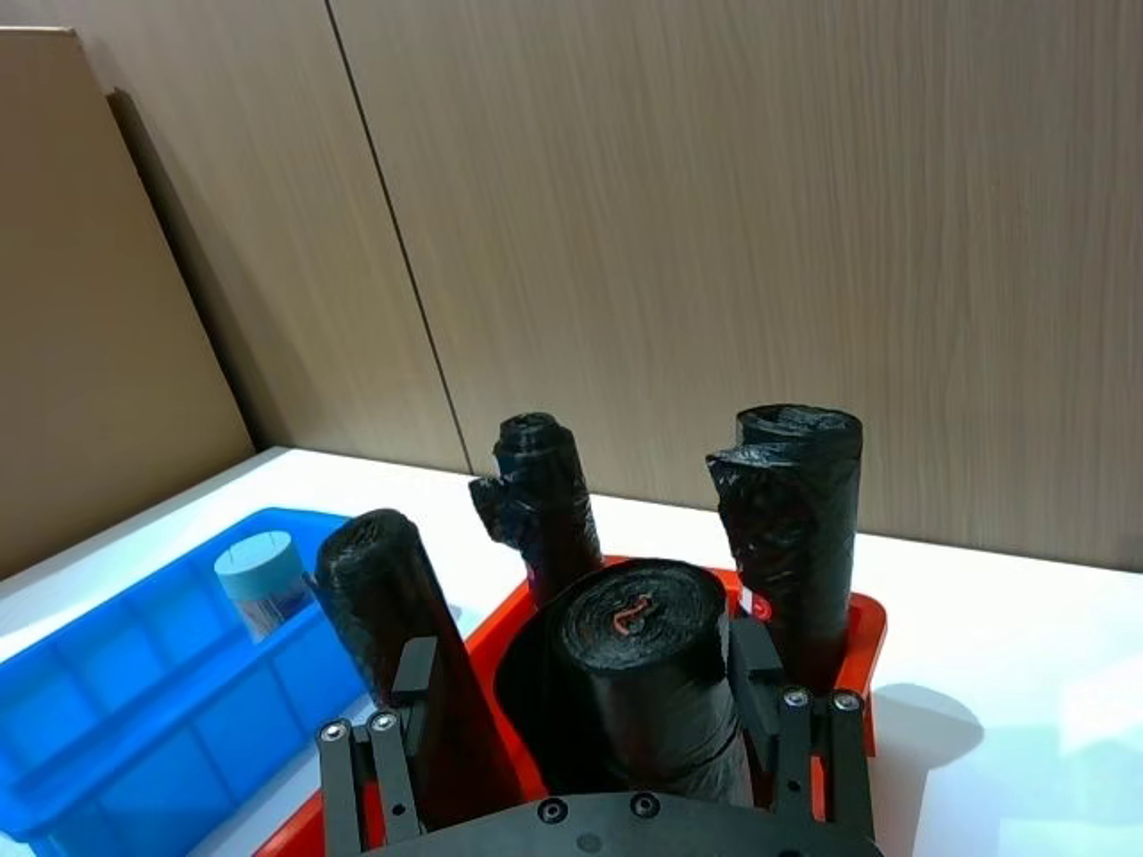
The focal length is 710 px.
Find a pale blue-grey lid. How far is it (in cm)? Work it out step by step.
Location: (259, 566)
Opposite edges: (222, 583), (294, 552)
Size in pixels = √((294 - 222)² + (583 - 552)²) = 78 px
True size ≈ 4.6 cm
Depth = focal length · true size / size in pixels = 710 · 4.6 / 78 = 41.9 cm
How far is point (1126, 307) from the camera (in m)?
0.326
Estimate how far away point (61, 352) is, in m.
0.754
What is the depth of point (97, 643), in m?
0.447
